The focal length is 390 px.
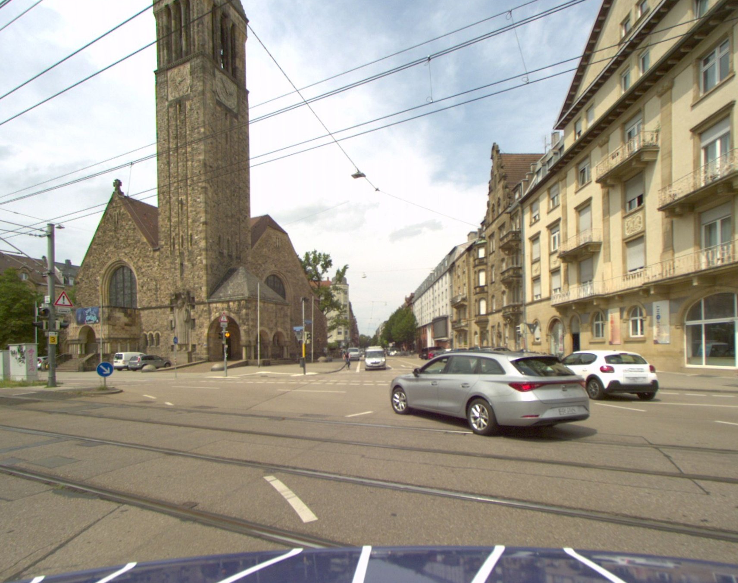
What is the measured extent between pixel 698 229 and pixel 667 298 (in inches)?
133

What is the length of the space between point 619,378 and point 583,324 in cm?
1944

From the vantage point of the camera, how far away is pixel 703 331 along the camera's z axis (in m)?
18.0

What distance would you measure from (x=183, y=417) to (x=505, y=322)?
39.2 meters

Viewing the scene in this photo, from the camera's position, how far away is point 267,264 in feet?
174

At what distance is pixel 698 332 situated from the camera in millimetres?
19982

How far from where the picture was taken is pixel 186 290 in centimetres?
4182

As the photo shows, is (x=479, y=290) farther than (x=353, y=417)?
Yes

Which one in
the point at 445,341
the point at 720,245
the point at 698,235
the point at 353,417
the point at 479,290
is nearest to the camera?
the point at 353,417

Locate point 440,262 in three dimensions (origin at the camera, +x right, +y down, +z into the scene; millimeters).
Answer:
(14272, -5409, 81481)

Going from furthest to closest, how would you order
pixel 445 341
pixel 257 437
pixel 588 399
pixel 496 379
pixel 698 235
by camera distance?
pixel 445 341 → pixel 698 235 → pixel 257 437 → pixel 496 379 → pixel 588 399

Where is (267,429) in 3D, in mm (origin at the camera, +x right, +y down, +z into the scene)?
(-2139, 2885, 7839)

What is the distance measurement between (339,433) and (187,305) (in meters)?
39.3

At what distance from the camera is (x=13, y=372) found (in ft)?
68.6

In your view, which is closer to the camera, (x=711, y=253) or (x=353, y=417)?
(x=353, y=417)

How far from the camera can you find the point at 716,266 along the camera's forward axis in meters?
16.5

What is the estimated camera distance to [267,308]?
40.8 m

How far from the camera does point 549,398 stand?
17.6ft

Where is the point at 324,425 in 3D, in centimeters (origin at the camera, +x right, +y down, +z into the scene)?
(-98, 291, 818)

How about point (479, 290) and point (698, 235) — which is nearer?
point (698, 235)

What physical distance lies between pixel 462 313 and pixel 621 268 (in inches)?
1443

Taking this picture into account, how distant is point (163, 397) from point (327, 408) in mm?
7172

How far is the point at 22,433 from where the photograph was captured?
25.9ft
